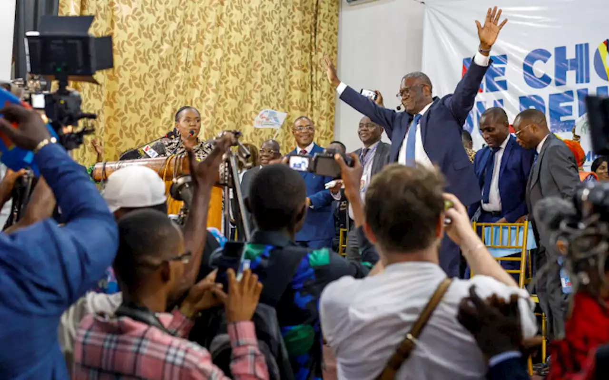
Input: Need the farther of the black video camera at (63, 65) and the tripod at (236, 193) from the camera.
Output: tripod
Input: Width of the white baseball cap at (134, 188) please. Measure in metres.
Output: 0.14
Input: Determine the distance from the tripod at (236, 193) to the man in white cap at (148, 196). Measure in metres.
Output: 0.42
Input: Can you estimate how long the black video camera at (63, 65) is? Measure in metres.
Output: 0.41
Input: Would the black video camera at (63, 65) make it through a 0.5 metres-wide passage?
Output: Yes
